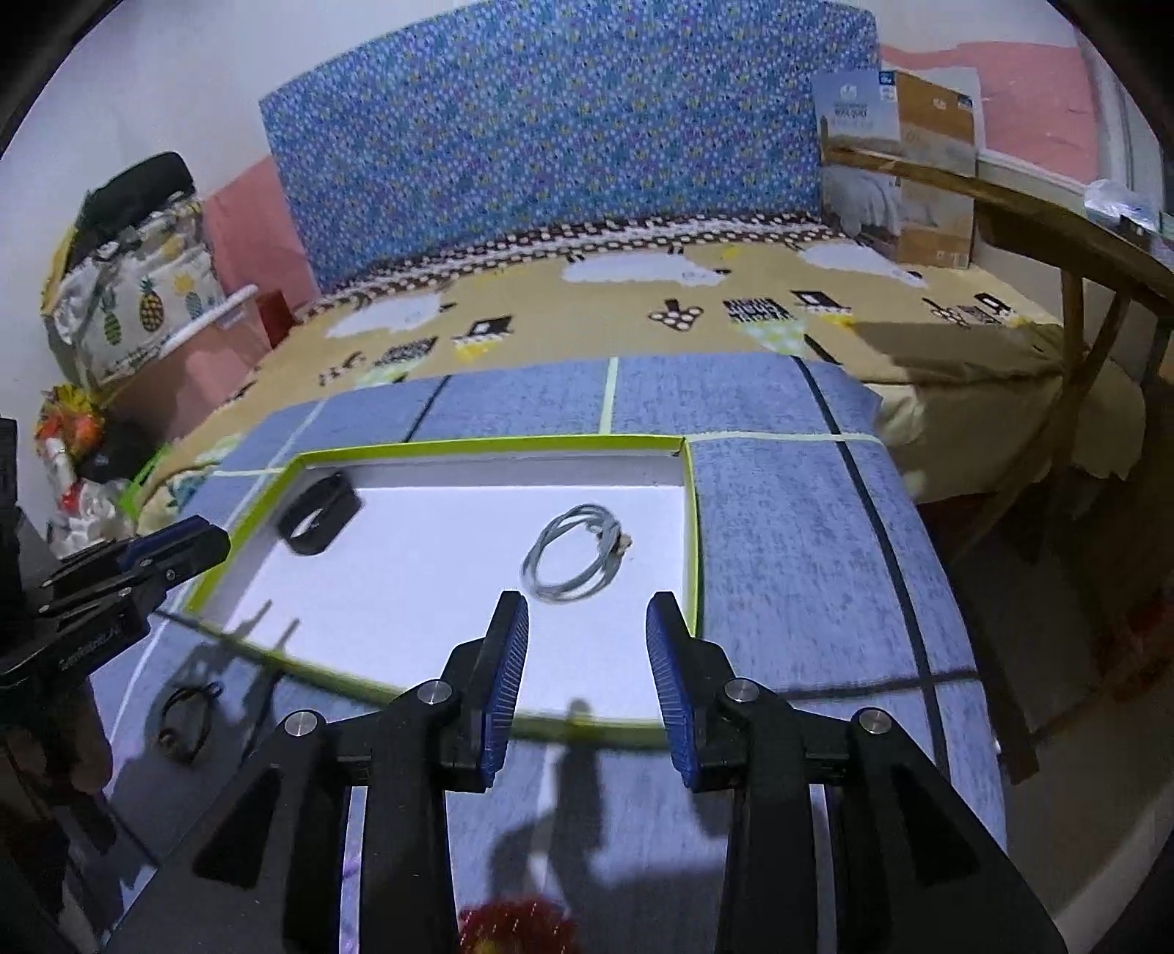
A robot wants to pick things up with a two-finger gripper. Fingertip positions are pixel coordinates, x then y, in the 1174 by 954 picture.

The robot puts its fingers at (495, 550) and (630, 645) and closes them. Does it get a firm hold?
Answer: No

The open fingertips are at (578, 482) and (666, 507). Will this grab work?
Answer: No

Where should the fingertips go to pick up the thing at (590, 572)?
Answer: [[511, 565], [643, 534]]

